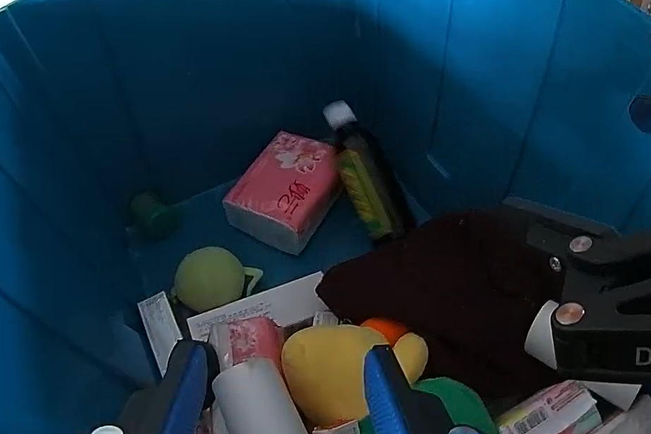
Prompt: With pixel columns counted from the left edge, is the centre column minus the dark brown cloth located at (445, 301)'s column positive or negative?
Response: negative

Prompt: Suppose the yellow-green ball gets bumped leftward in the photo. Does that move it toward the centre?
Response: no

